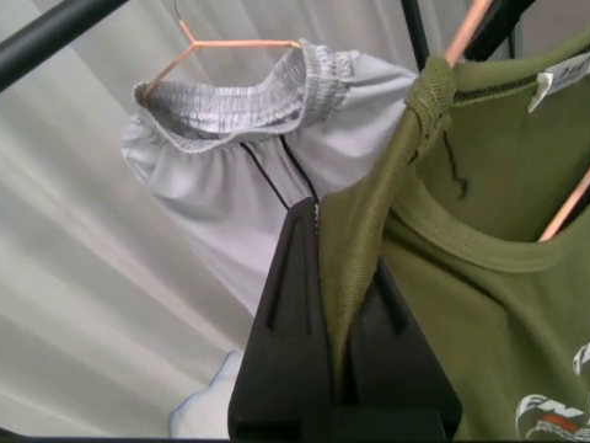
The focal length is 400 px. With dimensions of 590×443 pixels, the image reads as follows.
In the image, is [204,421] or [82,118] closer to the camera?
[82,118]

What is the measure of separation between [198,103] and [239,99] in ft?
0.15

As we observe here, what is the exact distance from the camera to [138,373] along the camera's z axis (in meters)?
1.21

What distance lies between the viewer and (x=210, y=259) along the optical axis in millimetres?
592

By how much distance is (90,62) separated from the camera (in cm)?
84.2

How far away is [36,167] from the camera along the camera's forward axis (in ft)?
2.75

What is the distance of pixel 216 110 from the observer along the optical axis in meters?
0.45

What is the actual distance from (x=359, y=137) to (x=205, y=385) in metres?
1.25

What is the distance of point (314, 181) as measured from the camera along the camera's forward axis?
0.46m

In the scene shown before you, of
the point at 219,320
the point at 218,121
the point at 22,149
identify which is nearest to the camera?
the point at 218,121

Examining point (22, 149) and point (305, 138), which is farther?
point (22, 149)

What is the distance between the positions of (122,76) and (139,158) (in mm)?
512

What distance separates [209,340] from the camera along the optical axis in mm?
1323

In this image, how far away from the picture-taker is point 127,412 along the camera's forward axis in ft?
3.92

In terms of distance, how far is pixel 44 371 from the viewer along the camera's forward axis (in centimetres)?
100.1

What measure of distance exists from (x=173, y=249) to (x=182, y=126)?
2.368 feet

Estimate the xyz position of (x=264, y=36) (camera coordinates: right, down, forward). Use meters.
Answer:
(-0.082, -0.503, 1.084)

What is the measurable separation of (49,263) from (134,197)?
0.25 m

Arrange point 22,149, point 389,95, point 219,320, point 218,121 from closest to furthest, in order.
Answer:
point 389,95 → point 218,121 → point 22,149 → point 219,320

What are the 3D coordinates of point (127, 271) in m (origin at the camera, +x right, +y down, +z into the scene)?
(-0.453, 0.135, 1.065)

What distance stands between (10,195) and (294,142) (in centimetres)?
73.6

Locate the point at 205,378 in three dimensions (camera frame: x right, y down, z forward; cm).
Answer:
(-30.9, 54.4, 137.2)

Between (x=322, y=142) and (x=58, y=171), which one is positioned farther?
(x=58, y=171)
